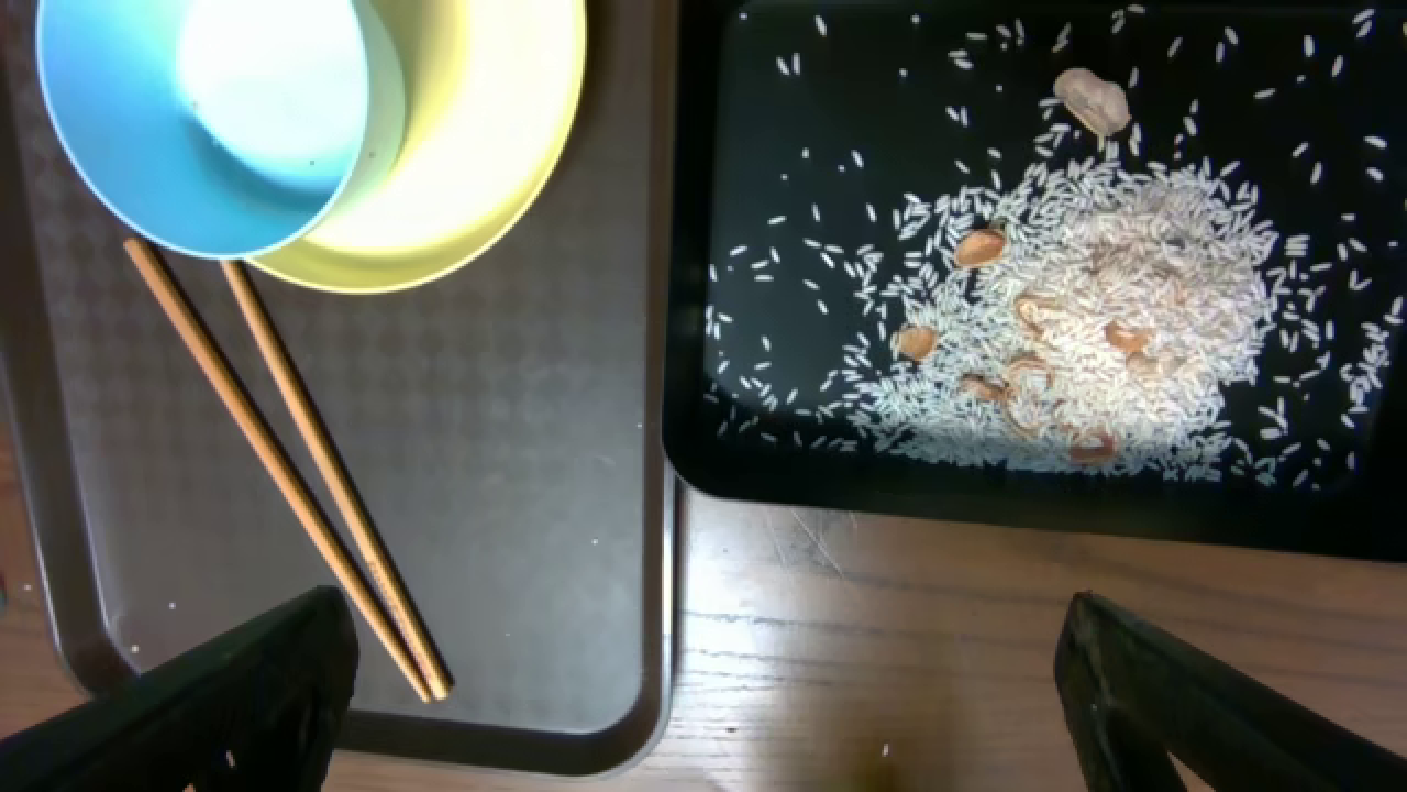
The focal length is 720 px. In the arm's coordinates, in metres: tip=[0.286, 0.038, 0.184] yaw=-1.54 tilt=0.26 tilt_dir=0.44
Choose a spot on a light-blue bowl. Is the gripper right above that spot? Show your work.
Light-blue bowl: at (227, 100)
Going straight down, the gripper lands at: (751, 390)
Gap right in the picture ≈ -0.209 m
Gap up in the picture ≈ 0.112 m
Picture right, in the arm's axes = (cos(yaw), sin(yaw)) = (cos(-1.54), sin(-1.54)) = (0.031, -1.000)
Picture up, in the arm's axes = (-sin(yaw), cos(yaw)) = (1.000, 0.031)
Move = gap right × picture right + gap up × picture up = -0.209 × (0.031, -1.000) + 0.112 × (1.000, 0.031) = (0.106, 0.212) m
Target = tip + move = (0.286, 0.038) + (0.106, 0.212) = (0.392, 0.250) m
Distance to move = √(0.106² + 0.212²) = 0.237 m
Lined up (within 0.02 m)? 0.237 ≥ 0.02, so no
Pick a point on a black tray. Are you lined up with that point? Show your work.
Black tray: at (755, 113)
Going straight down, the gripper lands at: (751, 390)
Gap right in the picture ≈ -0.001 m
Gap up in the picture ≈ 0.105 m
Picture right, in the arm's axes = (cos(yaw), sin(yaw)) = (cos(-1.54), sin(-1.54)) = (0.031, -1.000)
Picture up, in the arm's axes = (-sin(yaw), cos(yaw)) = (1.000, 0.031)
Move = gap right × picture right + gap up × picture up = -0.001 × (0.031, -1.000) + 0.105 × (1.000, 0.031) = (0.105, 0.004) m
Target = tip + move = (0.286, 0.038) + (0.105, 0.004) = (0.391, 0.042) m
Distance to move = √(0.105² + 0.004²) = 0.105 m
Lined up (within 0.02 m)? 0.105 ≥ 0.02, so no
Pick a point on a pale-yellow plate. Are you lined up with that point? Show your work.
Pale-yellow plate: at (491, 51)
Going straight down, the gripper lands at: (751, 390)
Gap right in the picture ≈ -0.099 m
Gap up in the picture ≈ 0.127 m
Picture right, in the arm's axes = (cos(yaw), sin(yaw)) = (cos(-1.54), sin(-1.54)) = (0.031, -1.000)
Picture up, in the arm's axes = (-sin(yaw), cos(yaw)) = (1.000, 0.031)
Move = gap right × picture right + gap up × picture up = -0.099 × (0.031, -1.000) + 0.127 × (1.000, 0.031) = (0.124, 0.103) m
Target = tip + move = (0.286, 0.038) + (0.124, 0.103) = (0.410, 0.141) m
Distance to move = √(0.124² + 0.103²) = 0.161 m
Lined up (within 0.02 m)? 0.161 ≥ 0.02, so no
